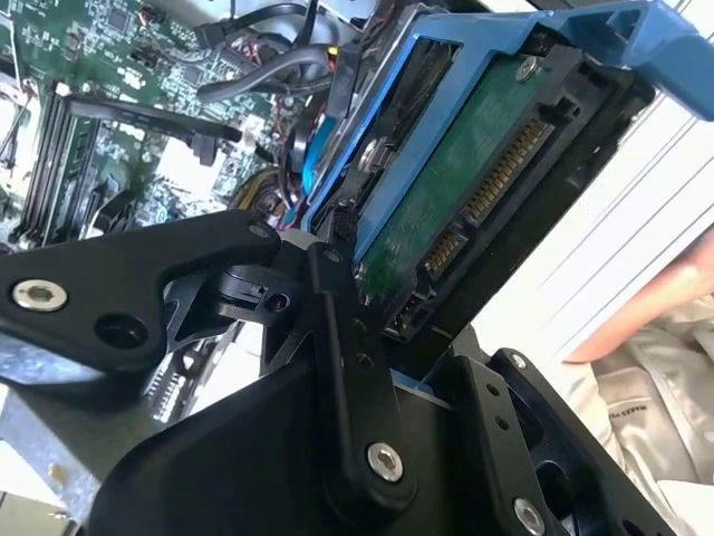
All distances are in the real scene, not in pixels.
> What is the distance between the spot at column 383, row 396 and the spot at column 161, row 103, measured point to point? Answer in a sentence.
The Euclidean distance from the spot at column 383, row 396 to the spot at column 161, row 103 measures 0.339m.
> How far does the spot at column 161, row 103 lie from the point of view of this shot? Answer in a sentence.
The scene depth at the spot at column 161, row 103 is 0.339m.
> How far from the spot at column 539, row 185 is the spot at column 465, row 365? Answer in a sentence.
The distance of the spot at column 465, row 365 from the spot at column 539, row 185 is about 0.042m.
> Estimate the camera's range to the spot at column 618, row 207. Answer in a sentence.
The spot at column 618, row 207 appears at a camera distance of 0.408m.
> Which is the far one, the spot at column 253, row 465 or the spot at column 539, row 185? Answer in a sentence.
Between the spot at column 253, row 465 and the spot at column 539, row 185, the greater distance from the camera belongs to the spot at column 539, row 185.
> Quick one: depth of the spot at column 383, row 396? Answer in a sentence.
In camera coordinates, the spot at column 383, row 396 has a depth of 0.076m.
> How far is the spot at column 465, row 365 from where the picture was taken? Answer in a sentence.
The spot at column 465, row 365 appears at a camera distance of 0.100m.
